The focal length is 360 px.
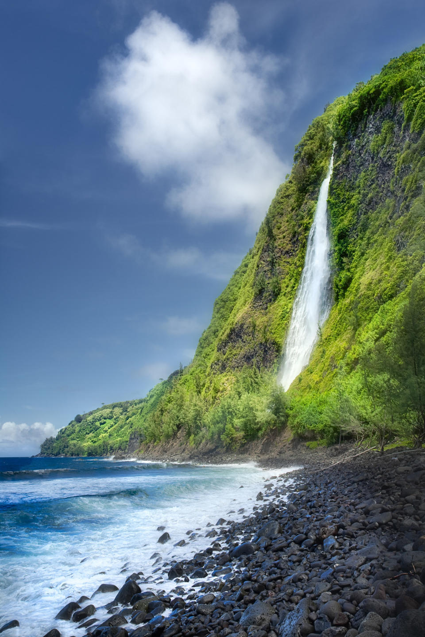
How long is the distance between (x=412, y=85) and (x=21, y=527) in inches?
1961

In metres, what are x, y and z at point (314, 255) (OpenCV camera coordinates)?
(16.65, -10.34, 58.91)

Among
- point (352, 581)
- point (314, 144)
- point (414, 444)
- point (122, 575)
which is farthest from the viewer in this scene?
point (314, 144)

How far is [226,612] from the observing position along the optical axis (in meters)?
5.94

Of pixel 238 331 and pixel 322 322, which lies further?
pixel 238 331

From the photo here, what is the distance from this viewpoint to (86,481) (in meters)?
37.8

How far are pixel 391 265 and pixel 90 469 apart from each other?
58.1 meters

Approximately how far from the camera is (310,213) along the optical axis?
66312mm

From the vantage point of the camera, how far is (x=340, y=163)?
54.9 metres

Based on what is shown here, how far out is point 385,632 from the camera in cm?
393

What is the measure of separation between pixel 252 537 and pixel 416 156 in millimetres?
37844

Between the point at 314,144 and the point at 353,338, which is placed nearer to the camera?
the point at 353,338

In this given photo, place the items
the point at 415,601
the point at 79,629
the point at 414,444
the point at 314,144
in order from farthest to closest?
the point at 314,144 > the point at 414,444 > the point at 79,629 > the point at 415,601

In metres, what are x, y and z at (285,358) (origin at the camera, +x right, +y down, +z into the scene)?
(11.75, 6.49, 57.62)

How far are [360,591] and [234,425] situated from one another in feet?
167

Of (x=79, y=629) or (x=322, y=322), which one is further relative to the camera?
(x=322, y=322)

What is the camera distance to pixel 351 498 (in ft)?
33.8

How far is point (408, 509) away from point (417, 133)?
127 ft

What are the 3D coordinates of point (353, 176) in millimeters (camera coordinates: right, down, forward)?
(20047, -20110, 50938)

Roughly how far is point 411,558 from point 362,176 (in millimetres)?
51358

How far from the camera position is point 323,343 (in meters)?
45.2

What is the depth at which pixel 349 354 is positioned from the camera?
112 feet

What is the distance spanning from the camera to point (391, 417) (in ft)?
49.5
